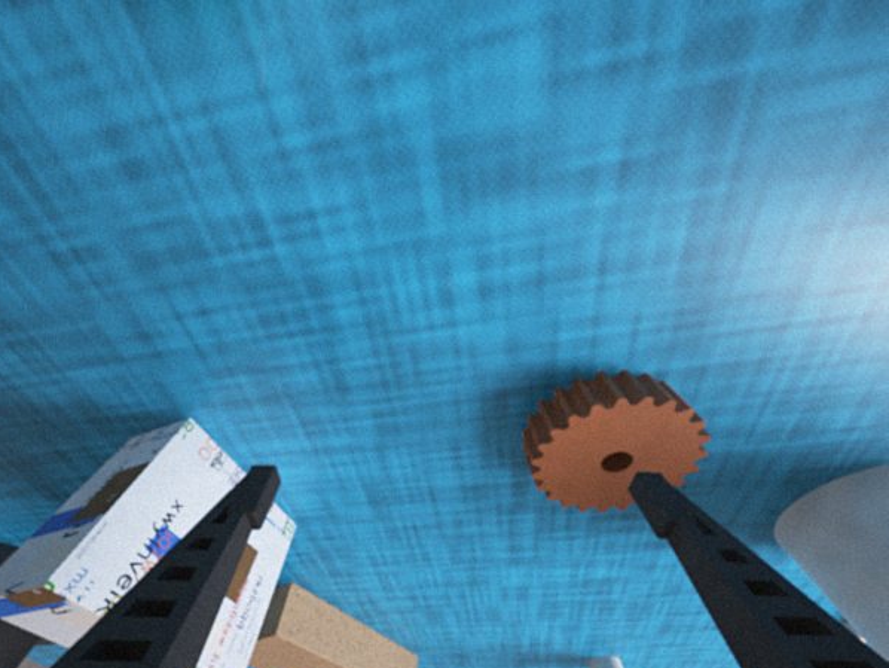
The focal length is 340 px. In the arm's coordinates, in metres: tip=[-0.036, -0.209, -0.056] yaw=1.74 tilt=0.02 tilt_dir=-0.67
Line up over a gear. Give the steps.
Gear: pixel (607, 429)
Going straight down, the gripper lands at: (447, 399)
Gap right in the picture ≈ 0.051 m
Gap up in the picture ≈ 0.001 m
Picture right, in the arm's axes = (cos(yaw), sin(yaw)) = (cos(1.74), sin(1.74)) = (-0.168, 0.986)
Picture up, in the arm's axes = (-sin(yaw), cos(yaw)) = (-0.986, -0.168)
Move = gap right × picture right + gap up × picture up = 0.051 × (-0.168, 0.986) + 0.001 × (-0.986, -0.168) = (-0.010, 0.050) m
Goal = tip + move = (-0.036, -0.209) + (-0.010, 0.050) = (-0.046, -0.159) m
Length of the move = √((-0.010)² + 0.050²) = 0.051 m
Lined up already (within 0.02 m)? 0.051 ≥ 0.02, so no
